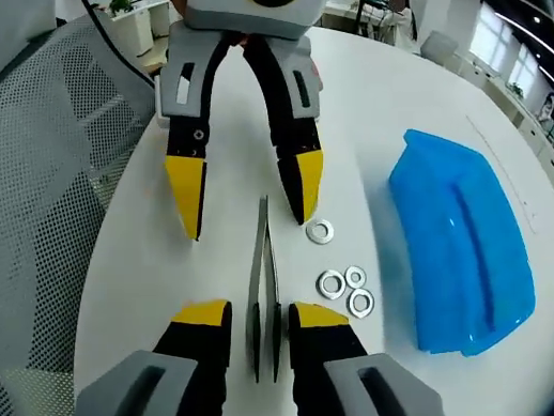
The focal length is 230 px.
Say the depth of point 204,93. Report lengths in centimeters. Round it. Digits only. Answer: 11
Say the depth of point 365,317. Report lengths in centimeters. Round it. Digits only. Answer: 13
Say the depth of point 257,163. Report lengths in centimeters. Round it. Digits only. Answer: 19
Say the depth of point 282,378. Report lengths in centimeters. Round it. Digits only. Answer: 10
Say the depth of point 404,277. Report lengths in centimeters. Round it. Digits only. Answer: 14
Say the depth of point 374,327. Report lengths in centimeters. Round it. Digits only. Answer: 12
